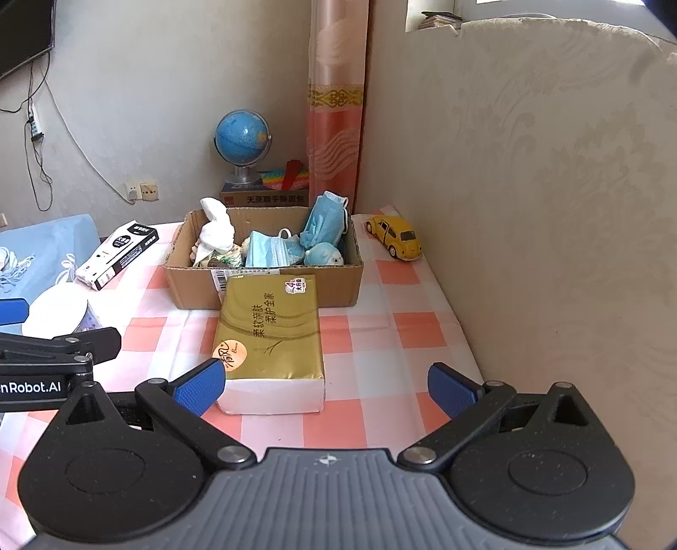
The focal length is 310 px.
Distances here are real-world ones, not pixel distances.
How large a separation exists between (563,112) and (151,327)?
477mm

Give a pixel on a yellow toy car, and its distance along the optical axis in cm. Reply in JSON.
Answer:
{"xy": [396, 237], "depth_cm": 45.9}

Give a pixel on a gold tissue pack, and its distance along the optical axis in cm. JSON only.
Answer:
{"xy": [269, 330], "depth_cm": 26.8}

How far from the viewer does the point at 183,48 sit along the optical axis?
85.0 cm

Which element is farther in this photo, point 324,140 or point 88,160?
point 88,160

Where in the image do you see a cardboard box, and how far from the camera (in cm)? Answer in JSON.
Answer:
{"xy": [338, 287], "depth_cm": 35.8}

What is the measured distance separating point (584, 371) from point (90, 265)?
24.44 inches

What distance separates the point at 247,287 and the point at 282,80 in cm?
108.2

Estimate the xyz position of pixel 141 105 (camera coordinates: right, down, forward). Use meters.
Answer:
(-0.779, -0.765, 0.963)

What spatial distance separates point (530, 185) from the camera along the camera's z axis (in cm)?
23.2

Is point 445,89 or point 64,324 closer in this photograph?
point 64,324

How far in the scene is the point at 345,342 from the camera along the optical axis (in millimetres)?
339

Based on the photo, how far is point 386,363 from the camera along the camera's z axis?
0.32 metres

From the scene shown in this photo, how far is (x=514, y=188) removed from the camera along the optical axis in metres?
0.26

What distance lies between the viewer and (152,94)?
94.6 centimetres

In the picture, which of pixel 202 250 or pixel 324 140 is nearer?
pixel 202 250

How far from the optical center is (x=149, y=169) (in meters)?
1.16

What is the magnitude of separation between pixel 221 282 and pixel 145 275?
0.18m

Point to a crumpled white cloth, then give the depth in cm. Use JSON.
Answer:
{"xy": [216, 233], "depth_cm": 36.9}

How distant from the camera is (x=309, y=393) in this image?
0.25m

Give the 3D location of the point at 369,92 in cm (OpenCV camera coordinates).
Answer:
(10.6, -53.5, 72.8)
